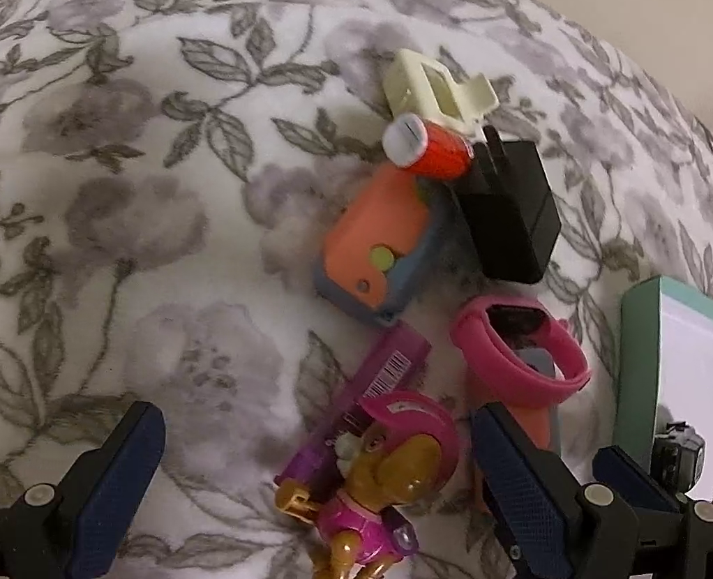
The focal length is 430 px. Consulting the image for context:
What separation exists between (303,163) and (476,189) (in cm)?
7.9

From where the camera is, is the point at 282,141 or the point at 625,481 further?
the point at 282,141

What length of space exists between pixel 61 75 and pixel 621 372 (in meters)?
0.347

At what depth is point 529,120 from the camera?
23.5 centimetres

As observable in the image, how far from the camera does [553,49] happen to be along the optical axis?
27.2cm

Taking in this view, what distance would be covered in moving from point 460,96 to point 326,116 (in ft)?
0.226

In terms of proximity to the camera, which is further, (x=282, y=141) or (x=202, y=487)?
(x=282, y=141)

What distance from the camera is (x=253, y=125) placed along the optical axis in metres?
0.191

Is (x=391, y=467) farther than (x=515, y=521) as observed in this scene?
Yes

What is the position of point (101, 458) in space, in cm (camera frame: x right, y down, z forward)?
(-5.6, 3.8, 7.8)

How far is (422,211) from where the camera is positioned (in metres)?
0.174

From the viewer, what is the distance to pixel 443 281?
0.189 m

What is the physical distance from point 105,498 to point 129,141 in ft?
0.538

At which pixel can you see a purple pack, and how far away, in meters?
[387,370], 0.159 meters

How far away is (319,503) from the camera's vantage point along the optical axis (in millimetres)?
132

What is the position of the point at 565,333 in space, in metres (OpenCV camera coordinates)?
(0.095, 0.020, 0.177)

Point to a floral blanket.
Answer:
(38, 230)

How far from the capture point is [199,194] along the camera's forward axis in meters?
0.174

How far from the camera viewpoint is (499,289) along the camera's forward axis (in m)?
0.194
